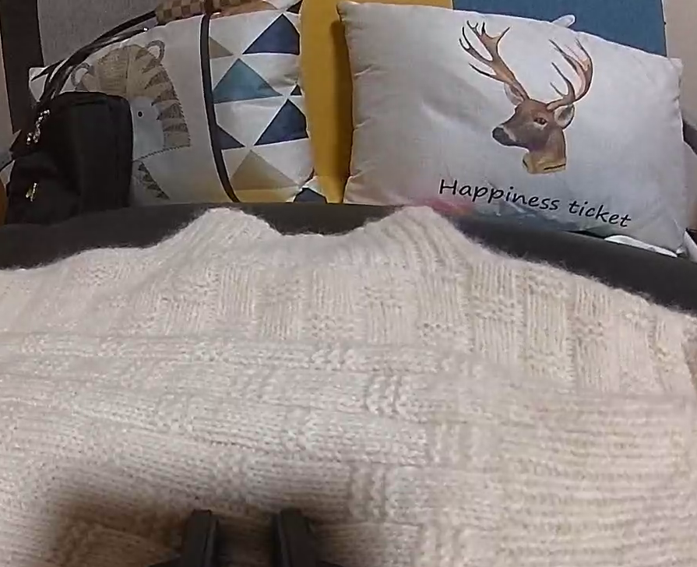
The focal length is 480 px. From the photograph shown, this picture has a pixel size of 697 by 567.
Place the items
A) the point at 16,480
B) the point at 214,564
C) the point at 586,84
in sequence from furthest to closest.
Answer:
the point at 586,84 → the point at 16,480 → the point at 214,564

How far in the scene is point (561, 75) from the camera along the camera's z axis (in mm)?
554

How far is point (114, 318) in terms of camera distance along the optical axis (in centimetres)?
16.6

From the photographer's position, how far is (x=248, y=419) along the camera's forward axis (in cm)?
11.9

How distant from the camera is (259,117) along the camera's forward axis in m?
0.631

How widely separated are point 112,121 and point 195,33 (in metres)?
0.175

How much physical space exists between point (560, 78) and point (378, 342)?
57.4cm

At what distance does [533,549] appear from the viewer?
0.094 metres

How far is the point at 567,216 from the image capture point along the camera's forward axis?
1.998 ft

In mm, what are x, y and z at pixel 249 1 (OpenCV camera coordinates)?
(-115, -425, 608)

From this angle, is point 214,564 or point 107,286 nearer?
point 214,564

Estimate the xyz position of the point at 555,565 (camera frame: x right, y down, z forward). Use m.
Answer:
(0.052, 0.060, 0.091)

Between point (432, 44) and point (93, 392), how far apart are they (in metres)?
0.601

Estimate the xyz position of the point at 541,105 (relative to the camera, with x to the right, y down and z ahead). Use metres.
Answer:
(0.255, -0.240, 0.558)

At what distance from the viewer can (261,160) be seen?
65.4 cm

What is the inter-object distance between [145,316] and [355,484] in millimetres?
106

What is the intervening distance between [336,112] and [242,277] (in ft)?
1.912

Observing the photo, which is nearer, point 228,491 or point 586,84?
point 228,491

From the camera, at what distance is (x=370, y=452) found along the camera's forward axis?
0.110m

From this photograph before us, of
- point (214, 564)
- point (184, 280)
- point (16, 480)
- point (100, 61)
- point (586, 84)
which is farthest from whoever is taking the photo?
point (100, 61)

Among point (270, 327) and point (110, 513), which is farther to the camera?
point (270, 327)

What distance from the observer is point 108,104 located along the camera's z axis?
0.578m

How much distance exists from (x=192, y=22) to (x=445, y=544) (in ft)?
2.339
